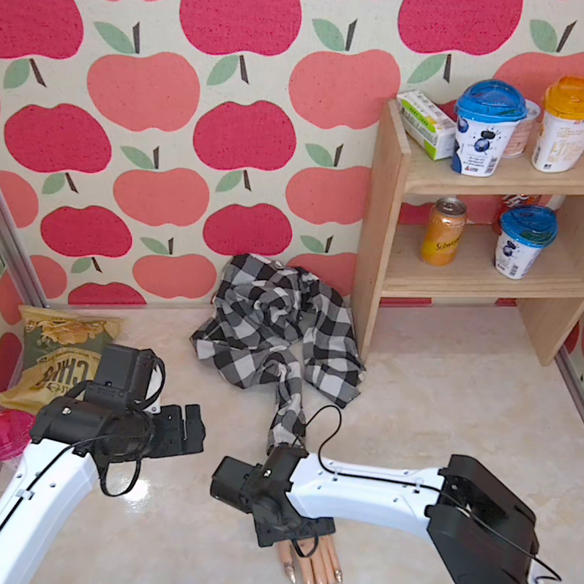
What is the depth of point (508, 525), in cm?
53.2
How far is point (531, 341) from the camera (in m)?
1.17
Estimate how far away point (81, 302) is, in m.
1.27
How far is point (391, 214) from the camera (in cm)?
83.9
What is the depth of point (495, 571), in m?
0.49
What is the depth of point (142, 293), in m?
1.25
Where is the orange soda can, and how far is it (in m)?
(445, 222), 0.933 m
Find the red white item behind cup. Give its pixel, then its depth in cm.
(553, 201), 106.0 cm
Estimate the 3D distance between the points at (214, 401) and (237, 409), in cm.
5.1
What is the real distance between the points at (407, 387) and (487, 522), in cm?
57.6
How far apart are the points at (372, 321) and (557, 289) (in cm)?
33.2
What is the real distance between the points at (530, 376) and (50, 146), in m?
1.05
